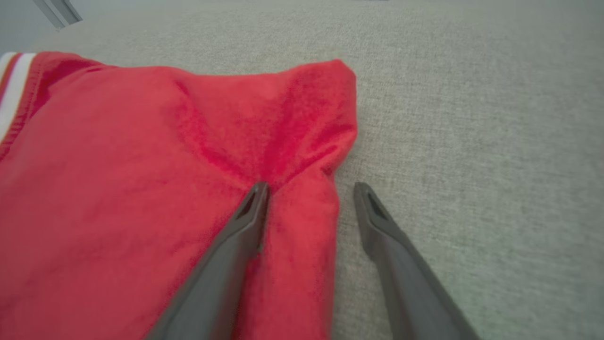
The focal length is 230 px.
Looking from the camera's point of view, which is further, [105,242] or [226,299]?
[105,242]

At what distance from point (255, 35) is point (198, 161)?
0.484ft

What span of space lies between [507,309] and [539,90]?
0.12 meters

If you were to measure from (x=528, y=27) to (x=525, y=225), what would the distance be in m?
0.17

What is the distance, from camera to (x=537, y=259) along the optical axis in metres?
0.08

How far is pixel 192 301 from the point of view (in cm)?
6.1

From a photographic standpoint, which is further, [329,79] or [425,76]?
[425,76]

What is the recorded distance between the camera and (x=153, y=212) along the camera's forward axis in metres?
0.10

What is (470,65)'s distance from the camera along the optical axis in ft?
0.47

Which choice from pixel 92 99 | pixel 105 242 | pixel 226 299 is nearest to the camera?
pixel 226 299

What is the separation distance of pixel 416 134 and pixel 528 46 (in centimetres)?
11.8

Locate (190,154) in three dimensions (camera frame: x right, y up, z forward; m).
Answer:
(-0.053, 0.007, 0.111)

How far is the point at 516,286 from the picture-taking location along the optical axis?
73 millimetres

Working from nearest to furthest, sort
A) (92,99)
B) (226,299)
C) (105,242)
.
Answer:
(226,299), (105,242), (92,99)

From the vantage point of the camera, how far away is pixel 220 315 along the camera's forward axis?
2.47 inches

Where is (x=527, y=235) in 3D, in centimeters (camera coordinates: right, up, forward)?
(8.2, -2.4, 8.1)

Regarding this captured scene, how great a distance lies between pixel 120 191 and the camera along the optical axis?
0.10m

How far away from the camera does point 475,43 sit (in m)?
0.16

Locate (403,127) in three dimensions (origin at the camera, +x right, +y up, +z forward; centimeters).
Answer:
(5.3, 2.1, 12.1)

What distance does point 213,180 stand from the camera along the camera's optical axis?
106 millimetres

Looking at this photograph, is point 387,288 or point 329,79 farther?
point 329,79

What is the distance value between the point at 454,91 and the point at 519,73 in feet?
0.14

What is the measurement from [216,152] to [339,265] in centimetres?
7.4
